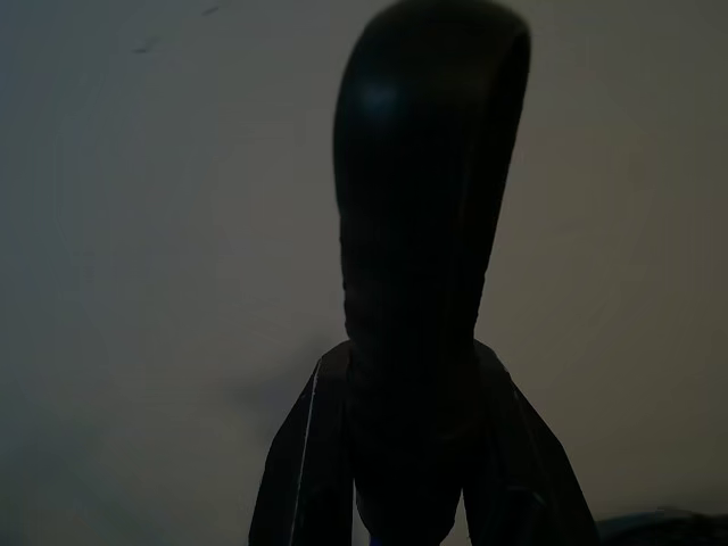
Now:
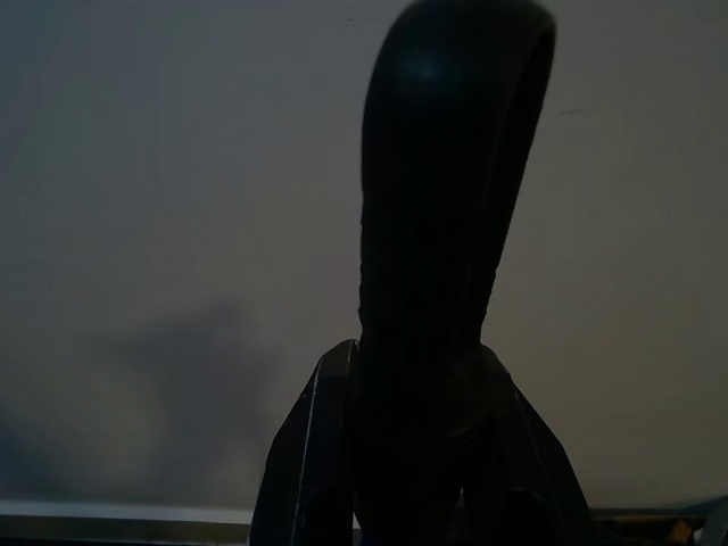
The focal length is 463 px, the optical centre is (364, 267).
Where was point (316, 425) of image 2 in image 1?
on the gripper
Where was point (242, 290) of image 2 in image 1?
hidden
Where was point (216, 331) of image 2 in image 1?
hidden
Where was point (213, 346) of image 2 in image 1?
hidden
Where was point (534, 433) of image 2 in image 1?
on the gripper
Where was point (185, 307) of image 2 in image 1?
hidden
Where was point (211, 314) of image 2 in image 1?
hidden
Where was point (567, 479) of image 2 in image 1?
on the gripper
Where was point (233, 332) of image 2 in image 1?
hidden
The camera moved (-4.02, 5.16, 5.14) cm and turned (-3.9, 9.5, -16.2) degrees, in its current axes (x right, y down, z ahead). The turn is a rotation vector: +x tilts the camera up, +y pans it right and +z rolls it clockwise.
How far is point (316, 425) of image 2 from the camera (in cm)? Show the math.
Match in image 1: it moves with the camera, so can't triangulate
Estimated depth ≈ 7.1 cm
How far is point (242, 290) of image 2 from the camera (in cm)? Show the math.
Match in image 1: hidden, so can't triangulate
Estimated depth ≈ 29.2 cm
